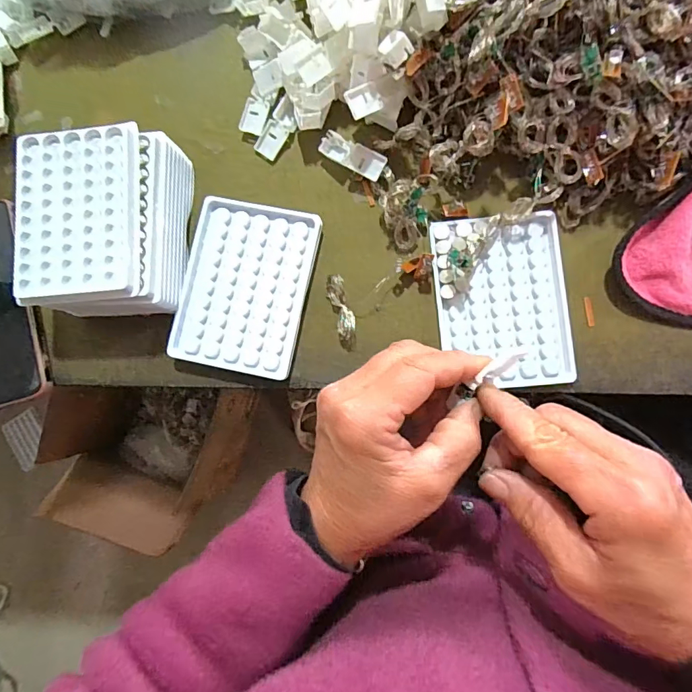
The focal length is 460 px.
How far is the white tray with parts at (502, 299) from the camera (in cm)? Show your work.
Opposite edges: (489, 216), (507, 389)
True size ≈ 12.9 cm
Size in pixels = sqrt((507 - 489)^2 + (389 - 216)^2) = 174 px
Distance from the camera = focal length * true size / size in pixels = 460 * 12.9 / 174 = 34.1 cm
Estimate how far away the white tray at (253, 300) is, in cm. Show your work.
Opposite edges: (263, 205), (226, 371)
True size ≈ 13.2 cm
Size in pixels = sqrt((263 - 226)^2 + (371 - 205)^2) = 170 px
Distance from the camera = focal length * true size / size in pixels = 460 * 13.2 / 170 = 35.7 cm
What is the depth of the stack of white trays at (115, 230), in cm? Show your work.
Opposite edges: (104, 125), (104, 316)
True size ≈ 14.2 cm
Size in pixels = 316 - 125 = 191 px
Distance from the camera = focal length * true size / size in pixels = 460 * 14.2 / 191 = 34.2 cm
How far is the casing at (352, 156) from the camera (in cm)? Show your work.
Opposite edges: (321, 140), (383, 171)
True size ≈ 5.4 cm
Size in pixels = sqrt((383 - 321)^2 + (171 - 140)^2) = 69 px
Distance from the camera = focal length * true size / size in pixels = 460 * 5.4 / 69 = 36.0 cm
